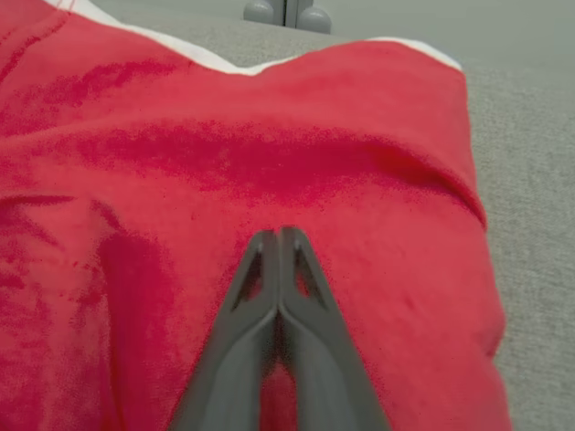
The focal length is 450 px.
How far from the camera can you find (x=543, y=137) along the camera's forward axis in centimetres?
20.5

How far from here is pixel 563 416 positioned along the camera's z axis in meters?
0.144

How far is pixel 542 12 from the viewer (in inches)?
18.32

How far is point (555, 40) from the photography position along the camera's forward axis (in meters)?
0.480

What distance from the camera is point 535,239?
0.600 feet

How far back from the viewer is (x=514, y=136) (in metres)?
0.203

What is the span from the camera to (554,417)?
5.65 inches

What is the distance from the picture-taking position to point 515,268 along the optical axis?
175 millimetres

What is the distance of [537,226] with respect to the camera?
0.186 m
